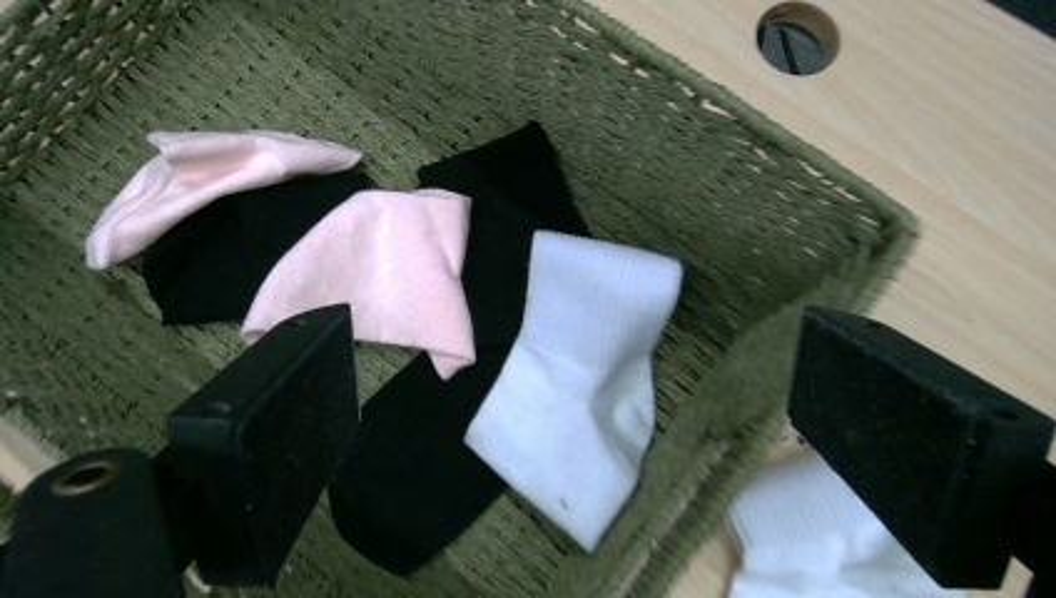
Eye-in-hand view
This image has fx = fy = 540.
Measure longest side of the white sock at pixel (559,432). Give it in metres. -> 0.124 metres
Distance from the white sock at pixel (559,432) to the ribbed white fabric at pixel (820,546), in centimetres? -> 14.5 centimetres
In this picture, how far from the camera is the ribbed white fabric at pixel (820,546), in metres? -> 0.266 metres
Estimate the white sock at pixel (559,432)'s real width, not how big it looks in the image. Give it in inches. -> 3.1 inches
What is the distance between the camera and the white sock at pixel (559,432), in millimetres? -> 249 millimetres
